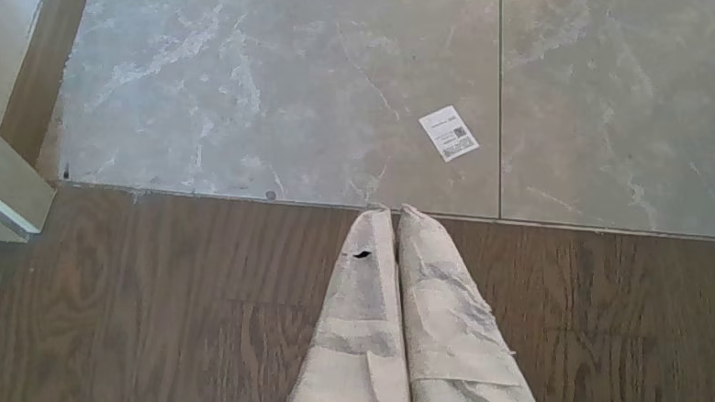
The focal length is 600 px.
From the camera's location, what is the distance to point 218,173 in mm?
783

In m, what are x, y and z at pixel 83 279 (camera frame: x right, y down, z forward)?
(-0.335, 0.096, 0.708)

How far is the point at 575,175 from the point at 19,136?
28.01 inches

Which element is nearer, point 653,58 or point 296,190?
point 296,190

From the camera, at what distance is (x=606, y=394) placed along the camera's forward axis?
2.217 ft

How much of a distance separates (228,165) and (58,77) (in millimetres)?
277

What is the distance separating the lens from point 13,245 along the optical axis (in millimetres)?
725

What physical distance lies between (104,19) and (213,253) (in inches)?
16.48

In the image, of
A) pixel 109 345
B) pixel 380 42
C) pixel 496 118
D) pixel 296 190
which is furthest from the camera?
pixel 380 42

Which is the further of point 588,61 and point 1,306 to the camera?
point 588,61

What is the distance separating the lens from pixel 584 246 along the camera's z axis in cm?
75.2

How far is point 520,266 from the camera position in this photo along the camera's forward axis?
74.0cm

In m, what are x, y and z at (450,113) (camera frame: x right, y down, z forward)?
(0.124, -0.117, 0.833)

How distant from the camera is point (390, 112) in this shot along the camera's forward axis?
83.2 cm

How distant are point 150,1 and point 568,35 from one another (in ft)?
2.02

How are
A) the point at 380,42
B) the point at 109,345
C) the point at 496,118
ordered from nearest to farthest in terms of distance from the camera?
1. the point at 109,345
2. the point at 496,118
3. the point at 380,42

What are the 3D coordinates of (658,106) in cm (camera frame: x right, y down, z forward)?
(41.0, -12.6, 84.5)

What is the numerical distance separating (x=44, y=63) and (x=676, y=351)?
0.88m

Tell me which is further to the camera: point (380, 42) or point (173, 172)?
point (380, 42)

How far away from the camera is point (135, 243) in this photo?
28.80 inches

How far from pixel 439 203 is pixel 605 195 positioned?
21.6 cm

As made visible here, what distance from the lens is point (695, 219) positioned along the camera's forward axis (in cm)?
77.1

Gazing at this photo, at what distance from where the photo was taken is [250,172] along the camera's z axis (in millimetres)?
786
